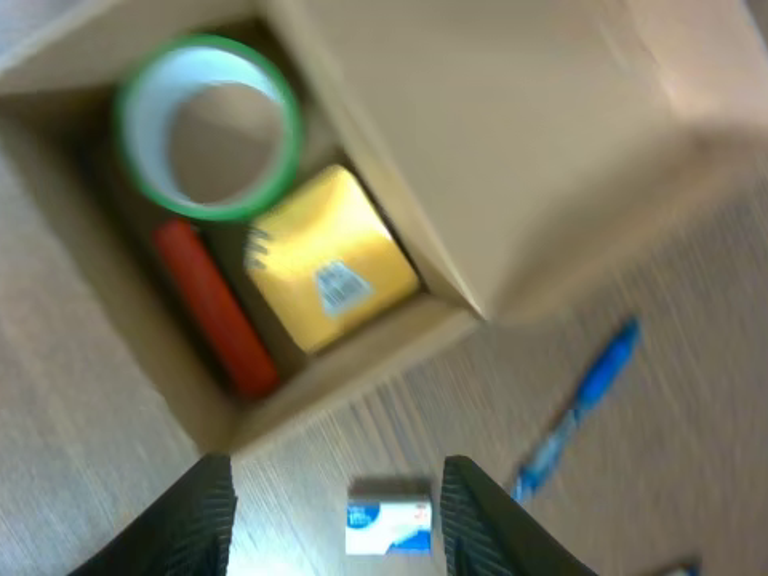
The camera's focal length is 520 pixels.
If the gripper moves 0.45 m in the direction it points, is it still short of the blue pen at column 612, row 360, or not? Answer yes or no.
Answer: no
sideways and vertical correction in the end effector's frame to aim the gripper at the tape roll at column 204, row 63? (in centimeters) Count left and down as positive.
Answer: [+7.3, -6.5]
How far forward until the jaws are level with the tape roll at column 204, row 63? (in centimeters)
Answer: 22.4
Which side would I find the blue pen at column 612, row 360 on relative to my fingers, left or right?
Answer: right
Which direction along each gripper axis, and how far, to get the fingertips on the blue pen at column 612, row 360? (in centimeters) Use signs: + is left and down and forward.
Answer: [-16.2, +9.8, +19.3]
